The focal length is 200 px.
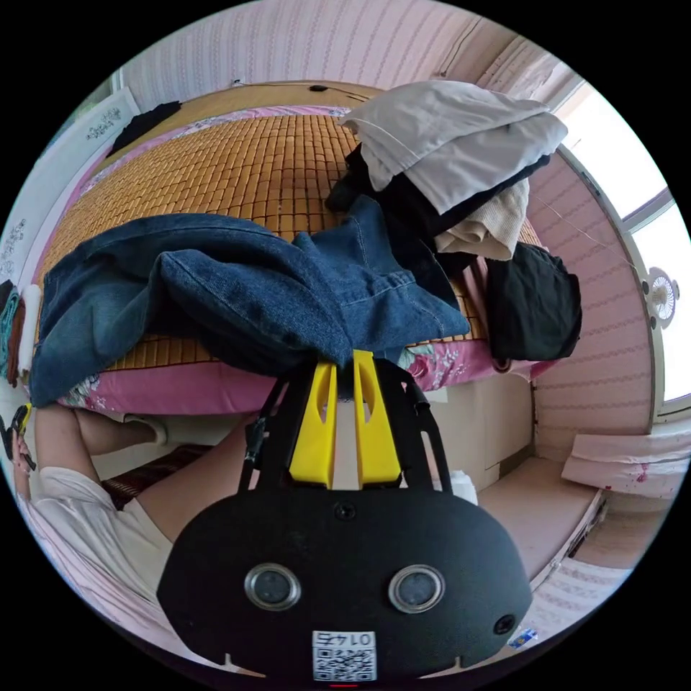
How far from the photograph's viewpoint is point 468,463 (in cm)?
92.4

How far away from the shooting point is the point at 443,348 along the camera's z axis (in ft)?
1.067

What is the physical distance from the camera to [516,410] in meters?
1.035

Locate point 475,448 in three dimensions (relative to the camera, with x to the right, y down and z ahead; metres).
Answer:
(0.737, 0.544, 0.944)

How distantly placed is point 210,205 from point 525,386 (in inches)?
71.43

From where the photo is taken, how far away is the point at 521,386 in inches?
42.18

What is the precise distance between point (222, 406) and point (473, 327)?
453 mm

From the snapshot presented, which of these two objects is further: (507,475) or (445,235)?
(507,475)

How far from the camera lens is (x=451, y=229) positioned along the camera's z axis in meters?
0.274

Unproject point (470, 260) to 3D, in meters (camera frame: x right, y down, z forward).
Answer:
(0.227, -0.169, 0.308)

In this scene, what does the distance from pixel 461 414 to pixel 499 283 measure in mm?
860

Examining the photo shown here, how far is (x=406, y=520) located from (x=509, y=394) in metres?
1.461

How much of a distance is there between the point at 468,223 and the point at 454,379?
28.2cm

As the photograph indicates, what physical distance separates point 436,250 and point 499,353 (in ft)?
0.707

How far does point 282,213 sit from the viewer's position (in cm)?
30.8

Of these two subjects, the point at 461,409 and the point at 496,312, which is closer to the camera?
the point at 496,312

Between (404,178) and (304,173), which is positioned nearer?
(404,178)

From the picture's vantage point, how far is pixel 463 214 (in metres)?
0.239

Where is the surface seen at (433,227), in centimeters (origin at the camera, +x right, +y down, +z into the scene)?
(13.1, -18.9, 25.5)

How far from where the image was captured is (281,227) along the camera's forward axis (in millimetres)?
303

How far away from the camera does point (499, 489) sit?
84.4 cm

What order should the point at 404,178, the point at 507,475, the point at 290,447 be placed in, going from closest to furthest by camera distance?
the point at 290,447, the point at 404,178, the point at 507,475

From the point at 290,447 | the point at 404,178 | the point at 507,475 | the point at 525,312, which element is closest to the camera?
the point at 290,447
